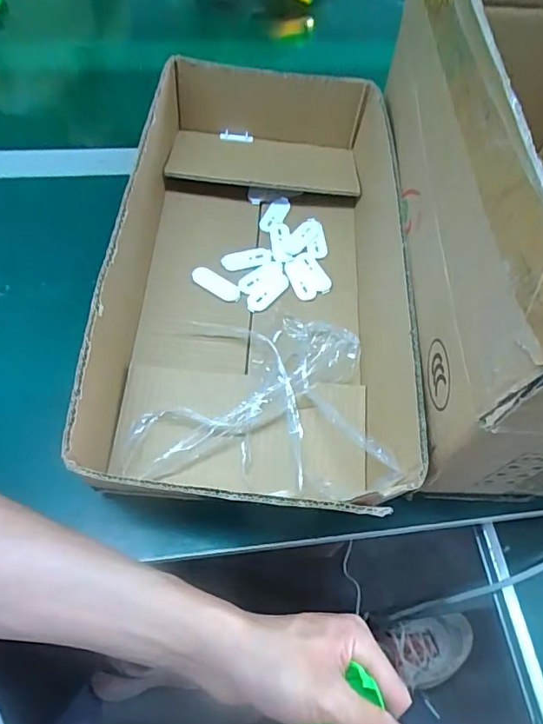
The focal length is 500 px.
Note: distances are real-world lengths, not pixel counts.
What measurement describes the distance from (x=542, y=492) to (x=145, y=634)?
11.47 inches

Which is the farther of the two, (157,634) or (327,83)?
(327,83)

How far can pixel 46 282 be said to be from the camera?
47.2 cm

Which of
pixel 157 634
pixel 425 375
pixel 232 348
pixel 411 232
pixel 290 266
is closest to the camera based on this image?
pixel 157 634

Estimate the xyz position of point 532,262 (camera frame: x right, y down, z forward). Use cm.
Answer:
(10.9, -4.1, 20.8)

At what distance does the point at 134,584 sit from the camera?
303 millimetres

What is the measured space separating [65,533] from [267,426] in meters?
0.160

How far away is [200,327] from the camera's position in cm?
44.7

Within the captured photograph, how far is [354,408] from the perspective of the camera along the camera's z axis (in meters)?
0.427

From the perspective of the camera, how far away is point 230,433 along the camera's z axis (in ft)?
1.253

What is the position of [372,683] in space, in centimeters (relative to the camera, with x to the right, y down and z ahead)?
(5.8, 18.5, 28.6)

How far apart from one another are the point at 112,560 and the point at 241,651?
0.096 meters

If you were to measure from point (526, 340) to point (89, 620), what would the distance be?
0.936 feet

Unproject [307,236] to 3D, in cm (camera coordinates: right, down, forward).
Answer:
(3.8, -12.9, 51.4)

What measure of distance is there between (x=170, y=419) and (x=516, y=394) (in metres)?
0.250

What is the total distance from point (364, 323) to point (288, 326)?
0.278 m

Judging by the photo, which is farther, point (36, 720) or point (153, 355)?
point (36, 720)

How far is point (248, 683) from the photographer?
27.9 centimetres

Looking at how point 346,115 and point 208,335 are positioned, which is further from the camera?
point 346,115

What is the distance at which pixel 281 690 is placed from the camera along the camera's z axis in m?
0.272

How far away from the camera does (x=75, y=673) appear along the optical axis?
0.495 metres

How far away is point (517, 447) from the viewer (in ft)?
0.905

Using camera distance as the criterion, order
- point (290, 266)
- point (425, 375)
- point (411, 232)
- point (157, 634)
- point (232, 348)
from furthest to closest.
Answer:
point (290, 266) → point (232, 348) → point (411, 232) → point (425, 375) → point (157, 634)
